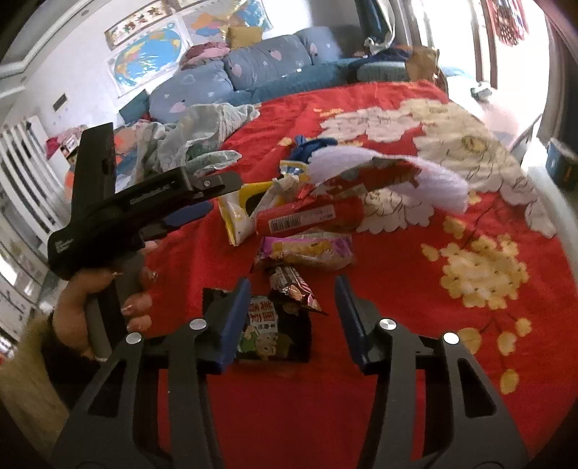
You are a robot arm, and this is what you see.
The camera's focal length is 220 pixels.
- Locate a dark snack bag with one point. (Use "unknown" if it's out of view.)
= (275, 332)
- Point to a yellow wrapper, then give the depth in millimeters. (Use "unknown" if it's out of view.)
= (238, 213), 223 millimetres
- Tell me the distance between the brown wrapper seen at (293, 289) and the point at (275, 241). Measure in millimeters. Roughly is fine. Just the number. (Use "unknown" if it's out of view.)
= 46
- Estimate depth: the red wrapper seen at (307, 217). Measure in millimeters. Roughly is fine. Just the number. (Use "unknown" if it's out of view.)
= 185
